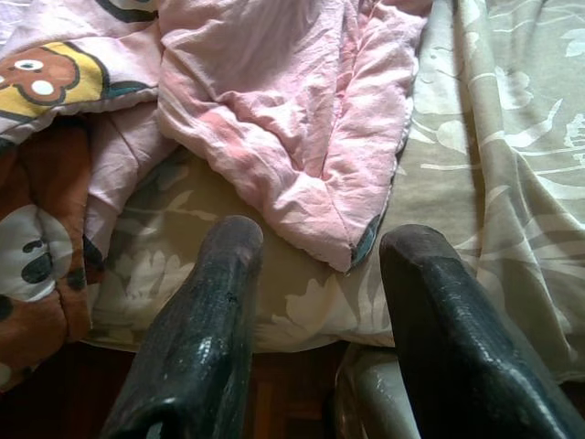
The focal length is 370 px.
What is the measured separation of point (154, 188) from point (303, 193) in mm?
111

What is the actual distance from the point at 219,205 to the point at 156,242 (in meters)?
0.056

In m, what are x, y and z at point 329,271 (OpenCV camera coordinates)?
(0.026, 0.037, 0.262)

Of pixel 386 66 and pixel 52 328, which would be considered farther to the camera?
pixel 386 66

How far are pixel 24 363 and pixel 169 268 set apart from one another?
10.7 cm

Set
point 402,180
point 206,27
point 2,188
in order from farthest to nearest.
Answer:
point 402,180
point 206,27
point 2,188

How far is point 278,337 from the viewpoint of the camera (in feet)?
0.966

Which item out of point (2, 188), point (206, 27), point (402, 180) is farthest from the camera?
point (402, 180)

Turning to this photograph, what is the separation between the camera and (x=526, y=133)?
0.282 meters

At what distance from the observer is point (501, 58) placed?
308mm

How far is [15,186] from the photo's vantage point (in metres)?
0.200

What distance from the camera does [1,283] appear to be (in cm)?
20.4

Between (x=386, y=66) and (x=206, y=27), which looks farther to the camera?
(x=386, y=66)

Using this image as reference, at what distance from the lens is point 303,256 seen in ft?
0.854

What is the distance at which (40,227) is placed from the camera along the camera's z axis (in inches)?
8.40

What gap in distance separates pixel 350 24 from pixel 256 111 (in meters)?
0.115

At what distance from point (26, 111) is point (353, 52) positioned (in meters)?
0.220

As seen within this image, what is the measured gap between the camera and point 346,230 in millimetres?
243

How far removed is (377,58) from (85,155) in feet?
0.717

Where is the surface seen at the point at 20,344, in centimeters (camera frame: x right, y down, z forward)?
(-16.6, 7.6, 22.4)

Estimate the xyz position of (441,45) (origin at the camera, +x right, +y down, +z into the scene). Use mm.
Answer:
(124, -145, 305)

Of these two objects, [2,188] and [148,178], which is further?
[148,178]

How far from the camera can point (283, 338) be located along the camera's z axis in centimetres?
29.6
